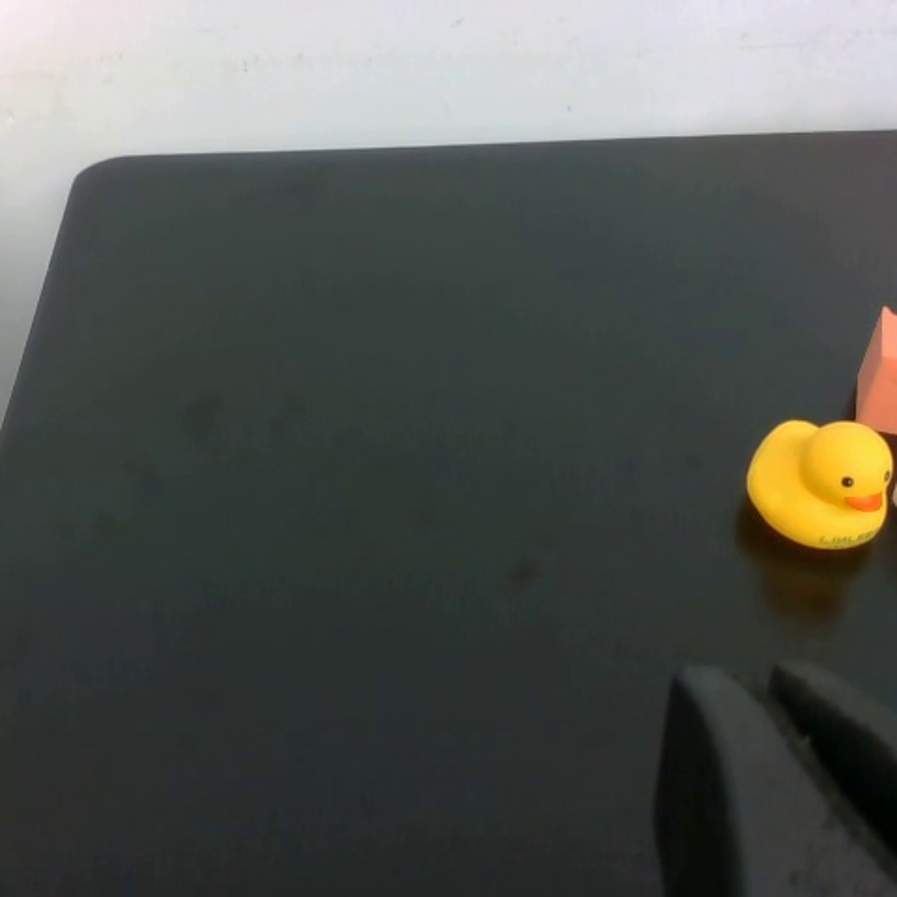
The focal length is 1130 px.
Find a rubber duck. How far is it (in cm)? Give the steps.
Pixel: (821, 484)
Edges: (820, 427), (820, 546)
Apparent size = 546 - 427 = 119 px
Physical size: about 4.5 cm
Distance from the camera = focal length * physical size / apparent size = 1130 * 4.5 / 119 = 42.7 cm
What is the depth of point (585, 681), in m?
0.39
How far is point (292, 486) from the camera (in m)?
0.46
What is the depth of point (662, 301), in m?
0.56
